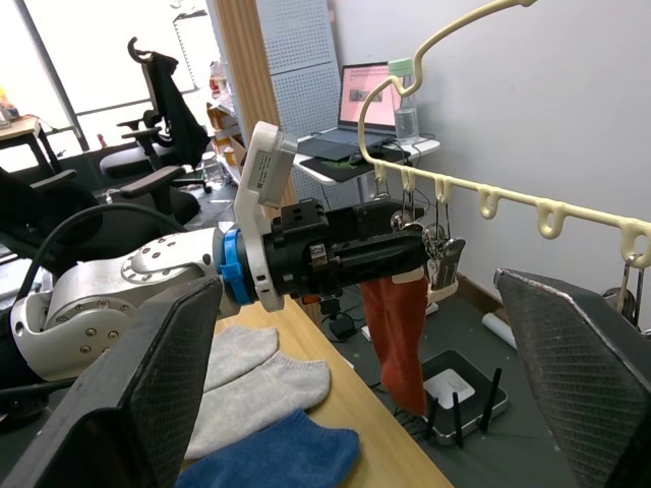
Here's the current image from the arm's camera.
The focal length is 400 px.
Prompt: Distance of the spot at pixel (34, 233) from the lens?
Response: 1.243 meters.

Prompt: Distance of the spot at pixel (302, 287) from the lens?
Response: 0.252 meters.

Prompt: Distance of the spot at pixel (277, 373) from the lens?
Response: 0.445 meters.

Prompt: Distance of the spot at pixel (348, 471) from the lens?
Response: 0.328 meters.

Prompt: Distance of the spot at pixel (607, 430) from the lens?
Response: 0.066 meters.

